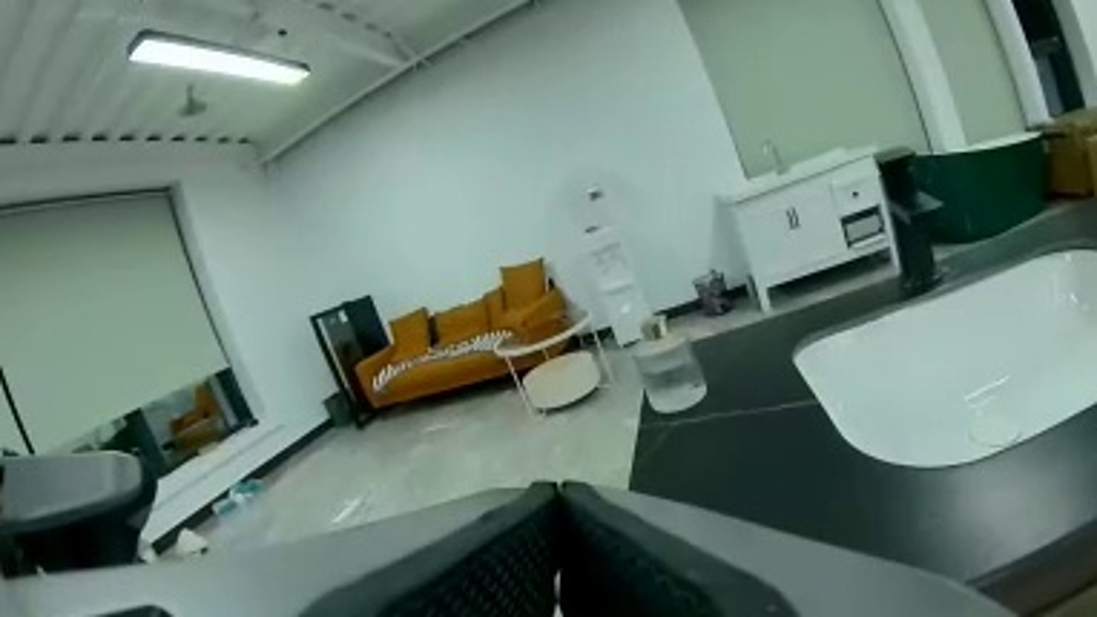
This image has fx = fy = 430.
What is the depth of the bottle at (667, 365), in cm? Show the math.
Physical span ≈ 10.7 cm
Opposite edges: (651, 319), (683, 408)
Apparent span = √((683 − 651)² + (408 − 319)²) = 95 px
Depth = focal length × physical span / apparent span = 430 × 10.7 / 95 = 48.4 cm
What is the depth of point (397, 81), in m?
3.502
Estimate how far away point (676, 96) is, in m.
3.038
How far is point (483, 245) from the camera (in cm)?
356.7
